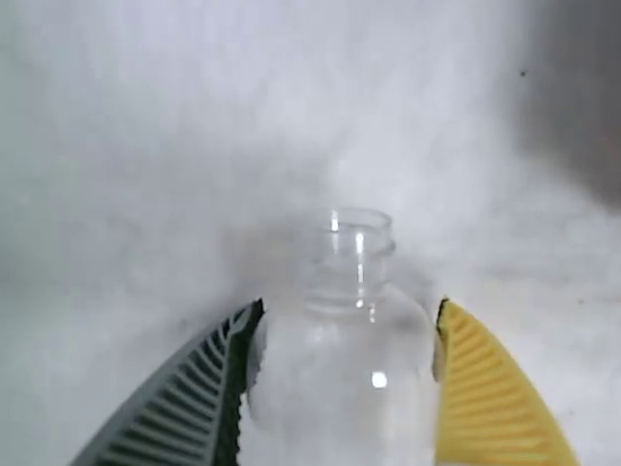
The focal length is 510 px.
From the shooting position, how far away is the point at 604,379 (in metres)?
0.136

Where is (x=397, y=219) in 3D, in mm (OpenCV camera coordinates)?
(22, -3, 130)

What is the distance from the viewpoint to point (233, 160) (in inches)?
5.08

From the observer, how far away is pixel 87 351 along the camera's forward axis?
5.47 inches

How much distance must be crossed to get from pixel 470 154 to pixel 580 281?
45 mm

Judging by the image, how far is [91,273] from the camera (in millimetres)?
135

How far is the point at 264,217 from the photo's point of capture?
131mm

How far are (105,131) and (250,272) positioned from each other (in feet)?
0.165

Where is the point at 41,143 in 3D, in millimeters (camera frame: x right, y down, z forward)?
(-67, -22, 130)

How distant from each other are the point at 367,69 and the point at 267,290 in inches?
2.42

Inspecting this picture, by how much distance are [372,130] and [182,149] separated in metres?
0.048

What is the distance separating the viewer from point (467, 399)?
95 mm

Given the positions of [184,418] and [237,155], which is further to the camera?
[237,155]

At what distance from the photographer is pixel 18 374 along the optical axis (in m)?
0.141

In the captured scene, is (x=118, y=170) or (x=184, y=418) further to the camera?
(x=118, y=170)

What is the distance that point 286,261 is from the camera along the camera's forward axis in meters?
0.133

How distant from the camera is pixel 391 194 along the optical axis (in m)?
0.129

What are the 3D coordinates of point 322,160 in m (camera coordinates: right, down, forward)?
(0.003, -0.018, 0.128)

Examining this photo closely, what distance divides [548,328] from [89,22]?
0.139 m
